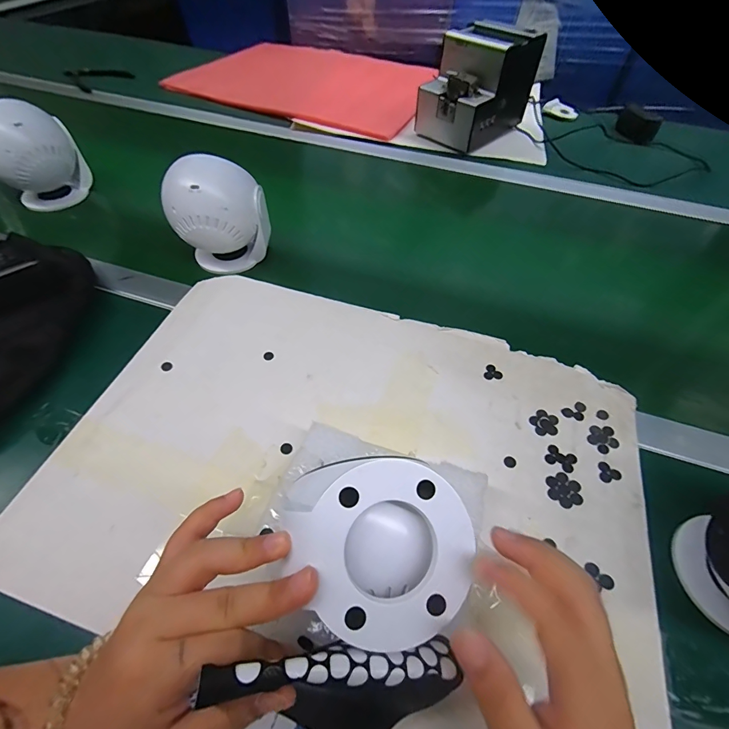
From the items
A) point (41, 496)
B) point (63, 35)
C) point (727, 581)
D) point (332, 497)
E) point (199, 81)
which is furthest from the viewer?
point (63, 35)

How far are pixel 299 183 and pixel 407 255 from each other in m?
0.434

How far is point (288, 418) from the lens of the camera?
356mm

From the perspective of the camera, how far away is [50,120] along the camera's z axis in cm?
50.3

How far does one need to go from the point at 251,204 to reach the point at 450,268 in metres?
1.027

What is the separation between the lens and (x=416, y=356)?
0.401 metres

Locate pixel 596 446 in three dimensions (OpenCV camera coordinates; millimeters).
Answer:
(212, 75, 347)

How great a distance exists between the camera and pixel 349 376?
1.271 feet

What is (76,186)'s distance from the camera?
0.575m

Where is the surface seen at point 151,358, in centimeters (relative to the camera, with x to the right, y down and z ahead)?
(-22.1, -0.6, 39.3)

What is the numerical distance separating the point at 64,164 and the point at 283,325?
16.58 inches

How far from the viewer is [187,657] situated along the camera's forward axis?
0.510 ft

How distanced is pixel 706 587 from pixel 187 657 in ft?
1.143

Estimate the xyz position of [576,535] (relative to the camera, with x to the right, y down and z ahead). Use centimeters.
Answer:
(16.9, 13.6, 30.2)

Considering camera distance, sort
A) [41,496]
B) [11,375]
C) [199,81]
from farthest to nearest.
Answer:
1. [199,81]
2. [11,375]
3. [41,496]

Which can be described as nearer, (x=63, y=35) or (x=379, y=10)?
(x=379, y=10)

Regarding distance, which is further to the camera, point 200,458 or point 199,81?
point 199,81

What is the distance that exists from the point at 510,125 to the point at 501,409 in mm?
658

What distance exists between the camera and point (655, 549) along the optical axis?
30.0cm

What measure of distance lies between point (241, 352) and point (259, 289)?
0.090m

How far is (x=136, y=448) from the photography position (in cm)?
33.6

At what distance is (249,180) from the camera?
428mm

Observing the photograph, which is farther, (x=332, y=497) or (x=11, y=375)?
(x=11, y=375)
